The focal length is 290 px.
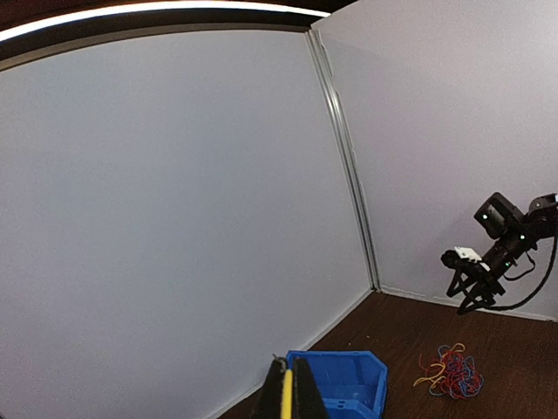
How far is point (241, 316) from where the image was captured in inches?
28.51

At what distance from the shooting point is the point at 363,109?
0.852m

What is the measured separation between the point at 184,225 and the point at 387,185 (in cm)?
61.8

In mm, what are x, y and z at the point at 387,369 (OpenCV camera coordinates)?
(232, 347, 587)

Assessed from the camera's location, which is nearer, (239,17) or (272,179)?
(272,179)

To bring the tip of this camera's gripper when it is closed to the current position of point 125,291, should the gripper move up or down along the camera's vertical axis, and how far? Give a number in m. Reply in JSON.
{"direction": "down", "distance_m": 0.103}

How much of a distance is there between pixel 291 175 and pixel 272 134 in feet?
0.420

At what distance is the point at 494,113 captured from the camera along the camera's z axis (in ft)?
1.847

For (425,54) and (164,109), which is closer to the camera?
(164,109)

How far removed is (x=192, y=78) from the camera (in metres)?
0.629

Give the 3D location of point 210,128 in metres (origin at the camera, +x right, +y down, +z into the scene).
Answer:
(-0.182, -0.214, 0.665)

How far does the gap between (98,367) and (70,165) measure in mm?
428

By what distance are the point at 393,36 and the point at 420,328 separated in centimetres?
83.2

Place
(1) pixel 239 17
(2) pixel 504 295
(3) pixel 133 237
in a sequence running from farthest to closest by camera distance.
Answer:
1. (1) pixel 239 17
2. (2) pixel 504 295
3. (3) pixel 133 237

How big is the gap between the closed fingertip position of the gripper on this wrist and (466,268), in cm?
49.5

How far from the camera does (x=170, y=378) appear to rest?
0.596 m

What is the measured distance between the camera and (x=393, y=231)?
935 millimetres

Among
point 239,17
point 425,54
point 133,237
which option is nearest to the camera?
point 133,237

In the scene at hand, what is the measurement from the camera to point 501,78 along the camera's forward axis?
1.690ft

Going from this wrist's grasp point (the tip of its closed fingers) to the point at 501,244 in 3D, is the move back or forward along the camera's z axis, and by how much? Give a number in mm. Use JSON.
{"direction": "forward", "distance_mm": 355}

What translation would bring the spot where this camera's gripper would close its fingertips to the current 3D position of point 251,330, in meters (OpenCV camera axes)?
(-0.095, 0.245, 0.649)

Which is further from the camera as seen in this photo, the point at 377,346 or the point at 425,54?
the point at 377,346

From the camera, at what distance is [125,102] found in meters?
0.535

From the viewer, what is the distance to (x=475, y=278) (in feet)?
1.508

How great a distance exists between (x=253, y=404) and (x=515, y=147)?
0.930 metres

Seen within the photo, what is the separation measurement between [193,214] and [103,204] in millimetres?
205

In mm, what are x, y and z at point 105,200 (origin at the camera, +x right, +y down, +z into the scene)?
(-370, -37, 520)
